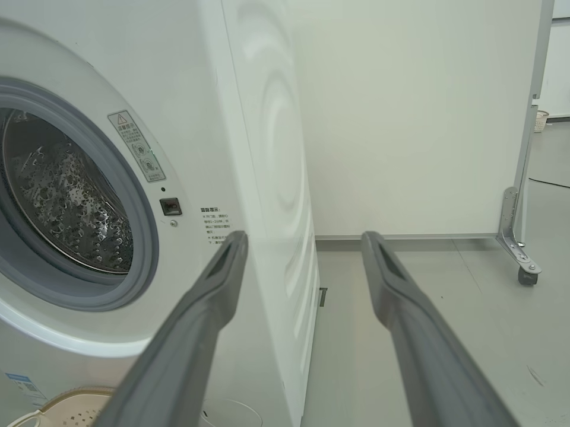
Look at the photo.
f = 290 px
The point at (569, 201) appears at a camera distance of 1.17 m.
Relative to the camera, the point at (330, 63) sits at a depth of 0.81 m.
Seen from the camera, the point at (226, 204) lies at a depth of 0.31 m.
The estimated depth of the point at (276, 362) from the camera is 0.40 m.
Going straight from the point at (569, 201) to the point at (276, 401) covers 1.44 m.
The range from the camera to the point at (276, 401) is 0.44 m.
The camera is separated from the point at (9, 353) by 0.51 m.
Measured point to point, the point at (330, 63) and the point at (226, 204) are 0.67 m apart.
